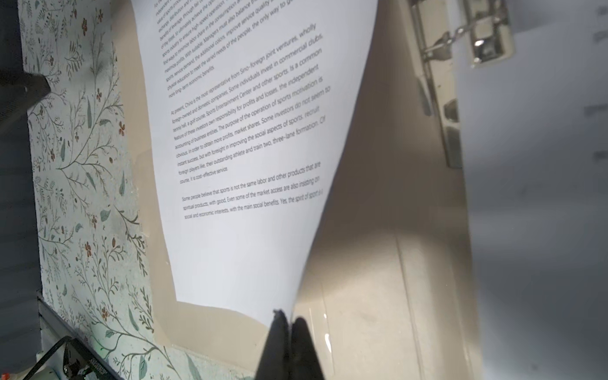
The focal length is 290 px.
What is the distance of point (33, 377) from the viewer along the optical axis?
46.6cm

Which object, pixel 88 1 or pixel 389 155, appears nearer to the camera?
pixel 389 155

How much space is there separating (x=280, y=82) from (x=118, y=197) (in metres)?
0.239

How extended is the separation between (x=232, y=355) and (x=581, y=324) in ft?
0.610

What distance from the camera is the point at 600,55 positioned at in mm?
86

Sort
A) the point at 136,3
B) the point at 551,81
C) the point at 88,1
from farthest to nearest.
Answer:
the point at 88,1
the point at 136,3
the point at 551,81

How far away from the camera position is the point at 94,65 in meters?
0.299

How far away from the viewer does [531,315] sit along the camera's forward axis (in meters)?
0.106

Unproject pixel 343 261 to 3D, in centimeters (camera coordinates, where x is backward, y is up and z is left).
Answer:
(-14.5, -3.2, -1.9)

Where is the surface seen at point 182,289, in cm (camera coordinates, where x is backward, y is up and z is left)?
(-23.7, -7.4, 9.9)

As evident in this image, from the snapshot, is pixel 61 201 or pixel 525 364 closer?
pixel 525 364

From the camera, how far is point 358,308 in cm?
14.4

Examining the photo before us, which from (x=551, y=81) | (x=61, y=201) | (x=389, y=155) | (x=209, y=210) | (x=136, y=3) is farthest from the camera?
(x=61, y=201)

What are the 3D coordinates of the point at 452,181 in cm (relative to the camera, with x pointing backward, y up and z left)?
(-11.3, 0.3, -5.6)

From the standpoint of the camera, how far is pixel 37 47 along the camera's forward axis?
1.359ft

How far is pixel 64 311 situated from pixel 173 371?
0.316m

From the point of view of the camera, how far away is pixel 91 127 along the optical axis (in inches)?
12.65

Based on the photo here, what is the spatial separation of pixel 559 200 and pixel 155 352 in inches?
12.66

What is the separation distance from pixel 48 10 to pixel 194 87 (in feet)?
1.196

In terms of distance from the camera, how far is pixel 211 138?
193mm

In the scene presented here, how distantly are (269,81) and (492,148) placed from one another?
4.25 inches

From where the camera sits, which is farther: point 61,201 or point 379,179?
point 61,201

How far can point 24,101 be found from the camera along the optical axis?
0.717 feet
